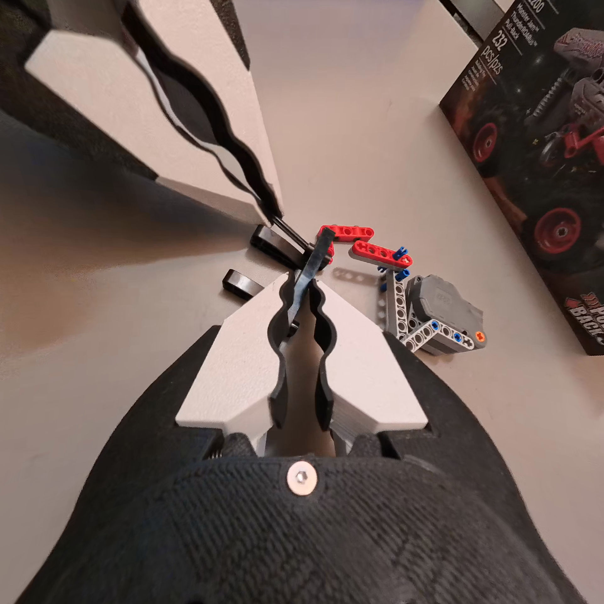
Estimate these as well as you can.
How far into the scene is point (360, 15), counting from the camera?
0.26 metres
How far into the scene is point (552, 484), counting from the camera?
0.16 metres
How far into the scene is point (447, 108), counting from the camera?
0.25 metres
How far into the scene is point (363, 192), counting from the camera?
0.20 metres
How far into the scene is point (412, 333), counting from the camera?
0.14 metres
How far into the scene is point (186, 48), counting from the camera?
0.09 metres
